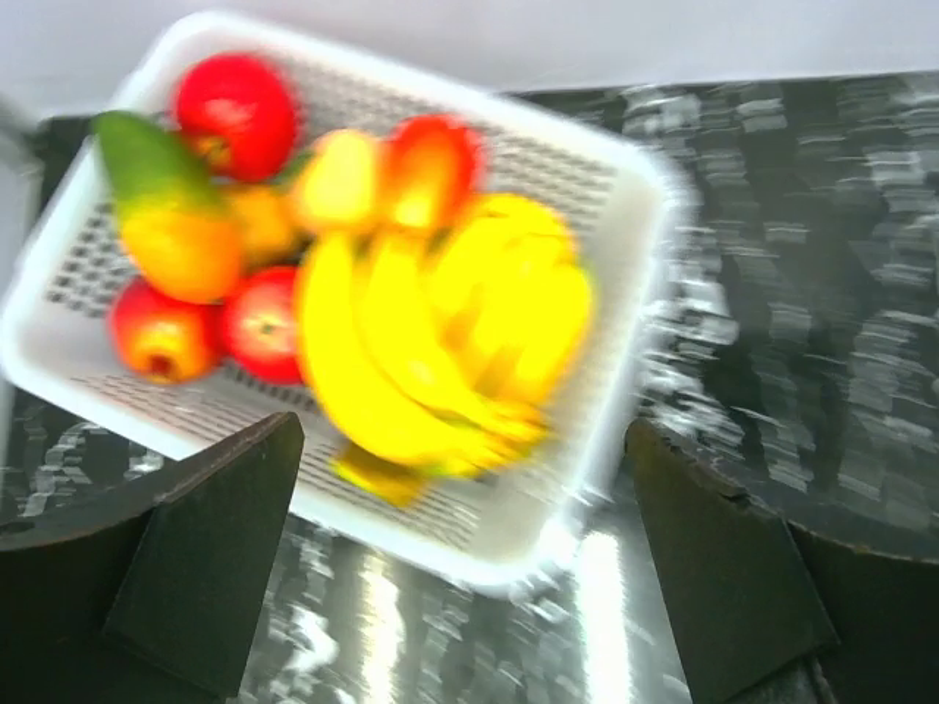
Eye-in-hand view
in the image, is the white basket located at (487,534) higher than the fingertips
No.
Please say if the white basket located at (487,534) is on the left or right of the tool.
Horizontally, the white basket located at (487,534) is offset from the gripper to the right.
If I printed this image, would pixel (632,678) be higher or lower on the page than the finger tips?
Pixel (632,678) is lower in the image.
